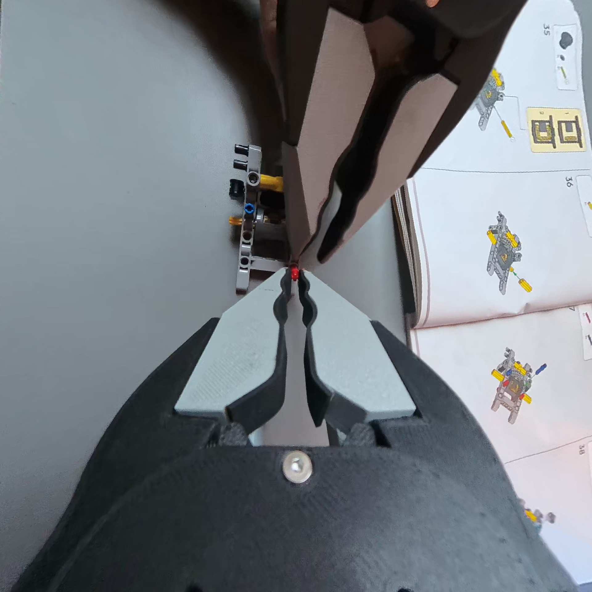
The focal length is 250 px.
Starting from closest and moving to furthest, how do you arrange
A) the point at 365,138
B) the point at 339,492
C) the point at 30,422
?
the point at 339,492 < the point at 365,138 < the point at 30,422

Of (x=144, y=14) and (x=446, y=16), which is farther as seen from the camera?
(x=144, y=14)

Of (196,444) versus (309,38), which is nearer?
(196,444)

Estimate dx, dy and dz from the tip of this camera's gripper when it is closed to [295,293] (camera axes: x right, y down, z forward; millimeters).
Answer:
(0, 12, 23)

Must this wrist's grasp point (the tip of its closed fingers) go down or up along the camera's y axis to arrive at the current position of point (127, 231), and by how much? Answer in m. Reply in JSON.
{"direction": "up", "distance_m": 0.026}

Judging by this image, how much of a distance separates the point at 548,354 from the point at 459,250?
134mm

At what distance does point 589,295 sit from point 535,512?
19.6 centimetres

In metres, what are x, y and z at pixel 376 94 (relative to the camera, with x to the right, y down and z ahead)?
(0.038, -0.094, 0.116)

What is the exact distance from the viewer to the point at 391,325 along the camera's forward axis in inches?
7.60

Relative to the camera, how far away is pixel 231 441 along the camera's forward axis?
0.057 m

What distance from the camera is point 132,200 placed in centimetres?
15.6

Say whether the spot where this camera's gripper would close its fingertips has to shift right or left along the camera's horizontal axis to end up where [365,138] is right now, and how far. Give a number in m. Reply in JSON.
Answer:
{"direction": "right", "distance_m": 0.035}

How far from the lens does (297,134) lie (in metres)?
0.101

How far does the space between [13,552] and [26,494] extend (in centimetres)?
3.4

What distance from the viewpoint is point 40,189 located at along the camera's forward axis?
5.77 inches

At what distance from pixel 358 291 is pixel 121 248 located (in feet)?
0.529

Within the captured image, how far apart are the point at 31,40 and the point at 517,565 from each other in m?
0.288

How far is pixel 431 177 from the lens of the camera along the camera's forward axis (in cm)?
18.8

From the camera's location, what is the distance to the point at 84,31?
15.0 cm

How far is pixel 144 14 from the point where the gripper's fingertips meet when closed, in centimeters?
18.8

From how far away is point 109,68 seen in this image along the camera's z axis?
0.153 m

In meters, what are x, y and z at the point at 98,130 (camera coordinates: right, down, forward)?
(-0.121, -0.101, 0.152)

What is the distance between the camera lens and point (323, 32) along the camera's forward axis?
83mm

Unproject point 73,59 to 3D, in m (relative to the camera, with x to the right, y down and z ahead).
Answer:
(-0.133, -0.142, 0.149)

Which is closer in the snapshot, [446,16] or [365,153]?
[446,16]

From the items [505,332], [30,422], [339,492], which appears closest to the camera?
[339,492]

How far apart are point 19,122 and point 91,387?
0.161 metres
